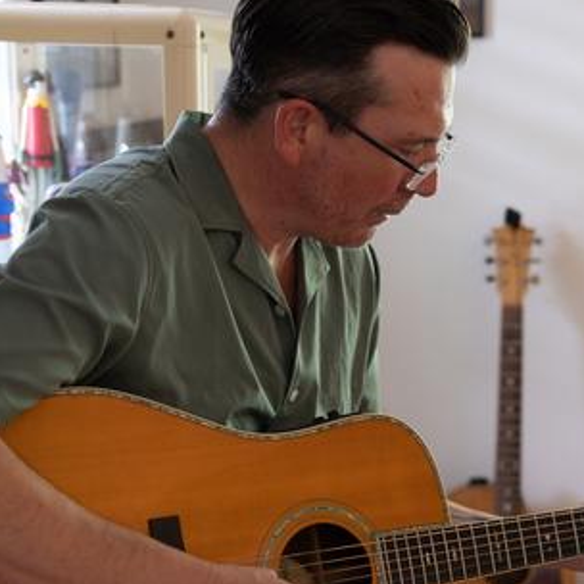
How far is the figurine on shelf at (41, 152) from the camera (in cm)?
217.0
